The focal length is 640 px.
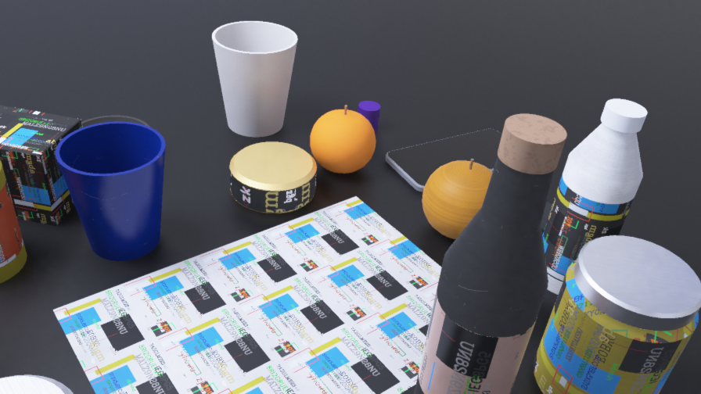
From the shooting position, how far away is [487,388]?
38.3cm

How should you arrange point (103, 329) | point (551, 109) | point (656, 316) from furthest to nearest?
point (551, 109) > point (103, 329) > point (656, 316)

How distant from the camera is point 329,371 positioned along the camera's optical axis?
471mm

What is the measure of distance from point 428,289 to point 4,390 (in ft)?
1.119

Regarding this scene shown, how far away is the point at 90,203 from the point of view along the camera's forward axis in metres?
0.504

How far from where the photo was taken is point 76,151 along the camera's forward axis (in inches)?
21.02

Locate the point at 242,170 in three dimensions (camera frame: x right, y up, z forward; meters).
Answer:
(-0.103, 0.025, 0.613)

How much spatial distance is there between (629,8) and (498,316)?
3.562 feet

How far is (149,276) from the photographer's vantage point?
0.537 m

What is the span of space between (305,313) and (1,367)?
220mm

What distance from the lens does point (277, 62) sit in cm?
67.8

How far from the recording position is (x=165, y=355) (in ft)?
1.546

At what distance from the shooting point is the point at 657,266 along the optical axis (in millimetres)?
420

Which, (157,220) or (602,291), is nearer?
(602,291)

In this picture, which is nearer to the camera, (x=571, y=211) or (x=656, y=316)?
(x=656, y=316)

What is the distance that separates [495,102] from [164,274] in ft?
1.670

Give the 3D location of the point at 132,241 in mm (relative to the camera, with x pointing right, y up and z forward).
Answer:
(-182, -37, 537)

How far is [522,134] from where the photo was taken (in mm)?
308

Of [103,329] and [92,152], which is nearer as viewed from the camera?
[103,329]

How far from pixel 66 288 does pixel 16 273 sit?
0.047m

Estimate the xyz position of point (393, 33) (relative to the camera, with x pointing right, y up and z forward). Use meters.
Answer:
(0.070, 0.263, 1.032)

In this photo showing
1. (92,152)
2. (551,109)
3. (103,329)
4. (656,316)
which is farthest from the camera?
(551,109)

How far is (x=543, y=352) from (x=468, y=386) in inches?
4.12
